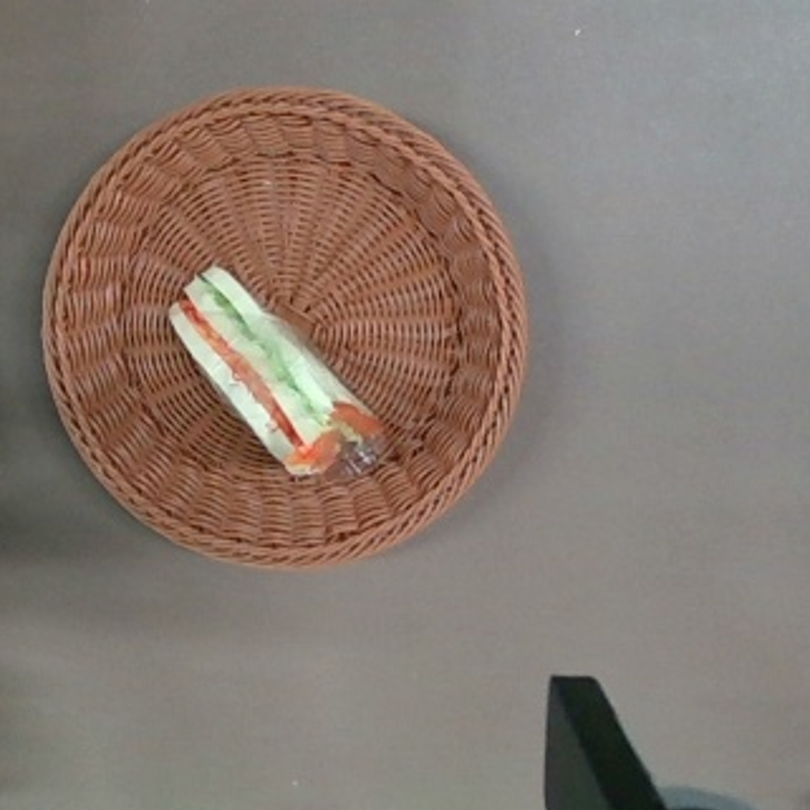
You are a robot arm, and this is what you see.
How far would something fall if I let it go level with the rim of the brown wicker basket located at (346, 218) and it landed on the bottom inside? Approximately 4.4 cm.
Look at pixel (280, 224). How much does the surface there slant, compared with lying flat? Approximately 1°.
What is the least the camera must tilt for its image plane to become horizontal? Approximately 13°.
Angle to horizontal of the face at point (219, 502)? Approximately 47°.
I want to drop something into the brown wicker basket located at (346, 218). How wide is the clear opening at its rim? Approximately 27.5 cm.
